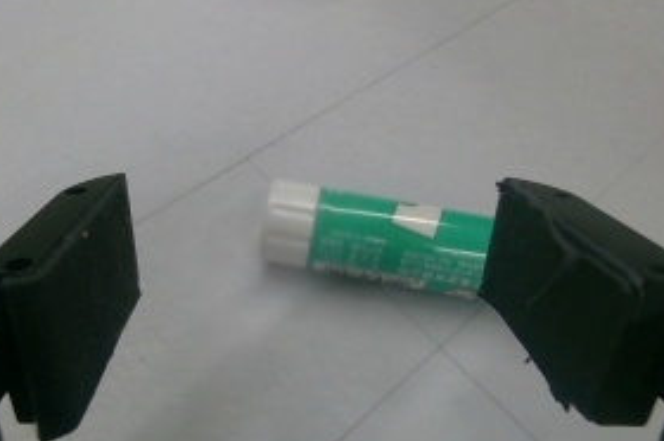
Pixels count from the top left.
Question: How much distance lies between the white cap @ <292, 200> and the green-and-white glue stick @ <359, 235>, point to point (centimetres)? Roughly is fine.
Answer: 2 centimetres

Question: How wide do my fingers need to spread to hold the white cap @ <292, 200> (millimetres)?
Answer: 13 millimetres

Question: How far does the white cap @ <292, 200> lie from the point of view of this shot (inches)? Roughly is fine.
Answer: 6 inches

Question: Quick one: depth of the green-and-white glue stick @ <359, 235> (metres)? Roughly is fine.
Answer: 0.15 metres

